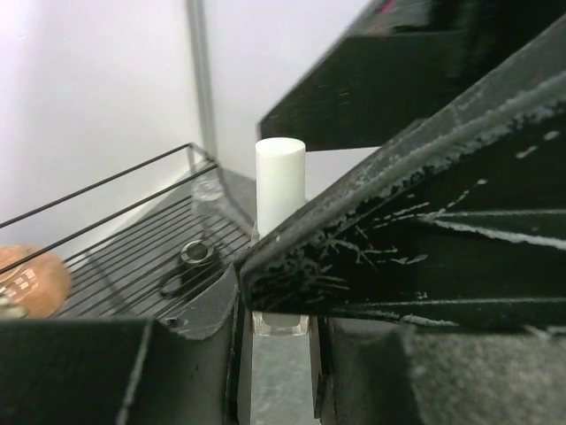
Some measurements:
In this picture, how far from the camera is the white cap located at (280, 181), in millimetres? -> It's about 101 millimetres away.
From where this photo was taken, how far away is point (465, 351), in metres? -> I'd say 0.033 metres.
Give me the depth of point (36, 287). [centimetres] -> Approximately 43.3 centimetres.
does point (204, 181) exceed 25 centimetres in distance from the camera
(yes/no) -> Yes.
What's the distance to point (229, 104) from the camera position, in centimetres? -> Roughly 86.1 centimetres from the viewpoint.
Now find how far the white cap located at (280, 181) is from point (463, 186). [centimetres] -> Just about 5.9 centimetres.
